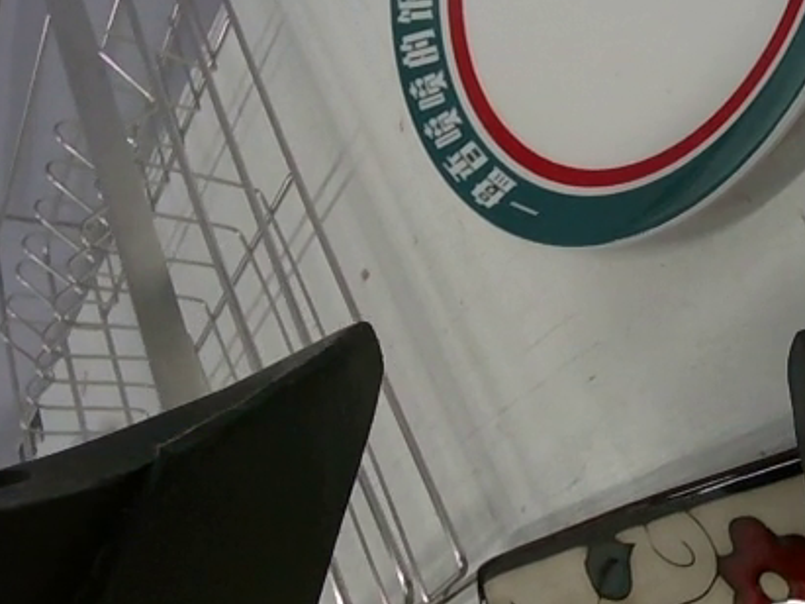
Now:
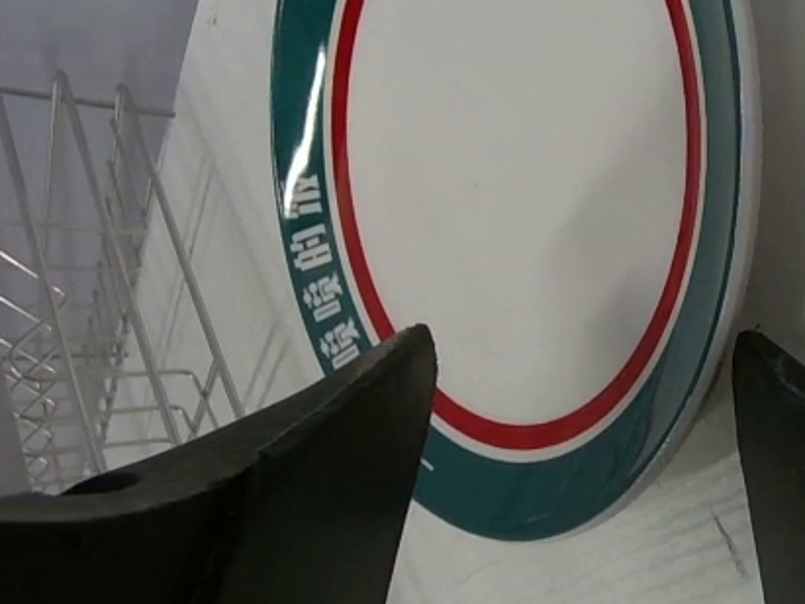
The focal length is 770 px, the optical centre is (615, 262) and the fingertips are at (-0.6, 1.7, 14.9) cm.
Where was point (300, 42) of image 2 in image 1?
out of view
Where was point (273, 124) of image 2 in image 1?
out of view
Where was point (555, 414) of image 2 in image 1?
[648, 154]
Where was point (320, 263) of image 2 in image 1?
[427, 62]
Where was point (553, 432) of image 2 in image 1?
[650, 164]
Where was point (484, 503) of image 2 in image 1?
[577, 227]
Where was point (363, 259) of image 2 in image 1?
[468, 58]
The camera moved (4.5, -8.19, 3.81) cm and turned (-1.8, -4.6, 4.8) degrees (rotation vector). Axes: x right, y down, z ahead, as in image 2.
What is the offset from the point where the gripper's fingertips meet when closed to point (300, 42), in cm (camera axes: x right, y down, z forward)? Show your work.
Same point in image 1: out of view, so can't triangulate
Estimated depth: about 25.6 cm
Right of the camera: about -10.6 cm
Down from the camera: about -7.4 cm
Offset = (right, down, depth) - fingertips = (-10.6, -7.4, 25.6) - (-0.6, 1.7, 14.9) = (-10.0, -9.1, 10.7) cm
Between the fingers? no
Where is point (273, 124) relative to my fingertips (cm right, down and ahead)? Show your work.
Same point in image 1: out of view, so can't triangulate
Estimated depth: about 26.5 cm
Right of the camera = (x - centre x) * depth / focal length = (273 - 615) * 26.5 / 770 = -11.8 cm
Down from the camera = (y - centre y) * depth / focal length = (124 - 262) * 26.5 / 770 = -4.7 cm
Offset = (right, down, depth) - fingertips = (-11.8, -4.7, 26.5) - (-0.6, 1.7, 14.9) = (-11.2, -6.4, 11.6) cm
Between the fingers? no
